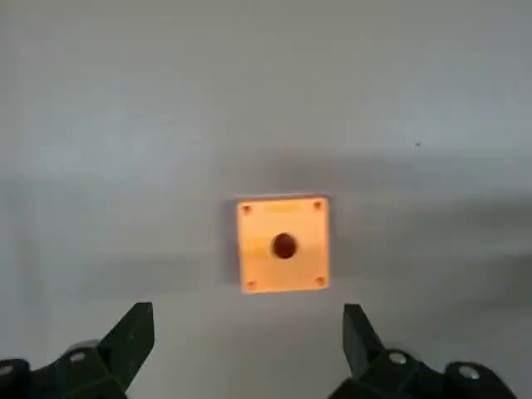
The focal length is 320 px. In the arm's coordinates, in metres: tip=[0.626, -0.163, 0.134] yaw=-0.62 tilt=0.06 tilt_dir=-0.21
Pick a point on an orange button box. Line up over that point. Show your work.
Orange button box: pixel (283, 245)
Where the gripper would land: (252, 252)
Gap right in the picture ≈ 0.025 m
Gap up in the picture ≈ 0.005 m
Picture right, in the arm's axes = (cos(yaw), sin(yaw)) = (cos(-0.62), sin(-0.62)) = (0.814, -0.581)
Picture up, in the arm's axes = (-sin(yaw), cos(yaw)) = (0.581, 0.814)
Move = gap right · picture right + gap up · picture up = 0.025 · (0.814, -0.581) + 0.005 · (0.581, 0.814) = (0.023, -0.010) m
Target = tip + move = (0.626, -0.163) + (0.023, -0.010) = (0.649, -0.173) m
Distance to move = √(0.023² + (-0.010)²) = 0.025 m
Lined up before the move (within 0.02 m)? 0.025 ≥ 0.02, so no
